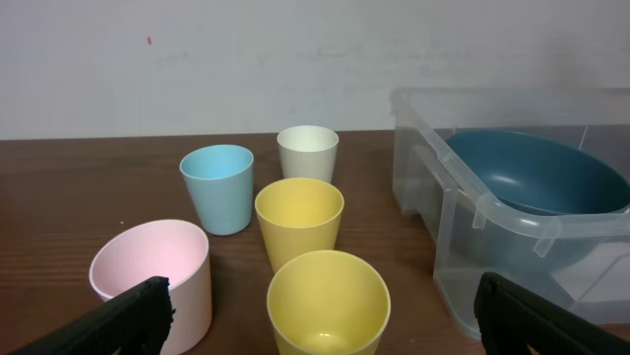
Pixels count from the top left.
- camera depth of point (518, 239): 0.193 meters
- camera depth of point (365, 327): 0.220 meters
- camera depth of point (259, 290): 0.297 meters
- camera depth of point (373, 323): 0.203 meters
